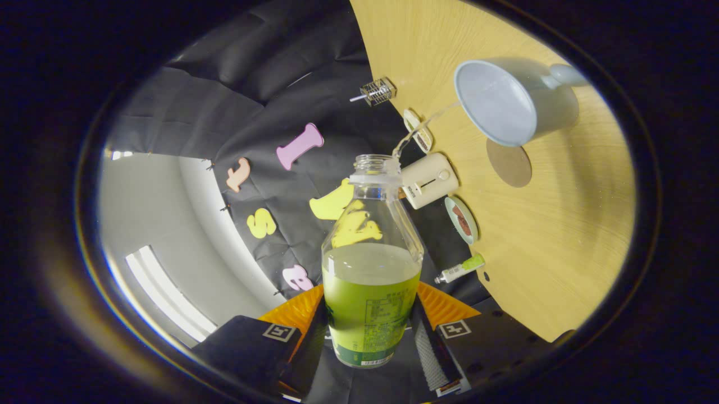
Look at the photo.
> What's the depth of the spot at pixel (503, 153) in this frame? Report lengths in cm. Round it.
About 24 cm.
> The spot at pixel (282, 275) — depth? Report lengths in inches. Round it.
About 43 in.
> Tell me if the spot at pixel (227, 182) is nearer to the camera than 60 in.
Yes.
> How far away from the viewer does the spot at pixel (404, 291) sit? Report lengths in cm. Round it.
About 9 cm.
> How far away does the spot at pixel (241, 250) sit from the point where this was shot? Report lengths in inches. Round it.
About 46 in.
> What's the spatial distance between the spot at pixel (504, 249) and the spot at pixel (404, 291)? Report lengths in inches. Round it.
About 20 in.
